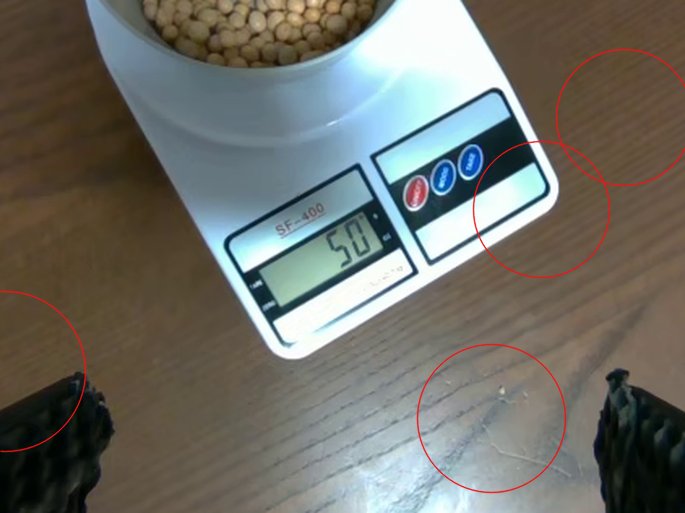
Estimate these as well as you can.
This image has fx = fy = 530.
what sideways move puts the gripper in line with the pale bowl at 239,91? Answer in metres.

Maybe 0.043 m left.

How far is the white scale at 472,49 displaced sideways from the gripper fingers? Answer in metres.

Just about 0.053 m right.

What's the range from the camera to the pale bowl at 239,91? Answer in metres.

Looks like 0.194 m.

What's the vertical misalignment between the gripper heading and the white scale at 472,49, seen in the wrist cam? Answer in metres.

0.041 m up.

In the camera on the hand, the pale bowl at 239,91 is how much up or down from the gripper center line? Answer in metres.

Estimate: 0.032 m up.

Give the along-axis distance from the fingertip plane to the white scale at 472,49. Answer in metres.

Close to 0.179 m.

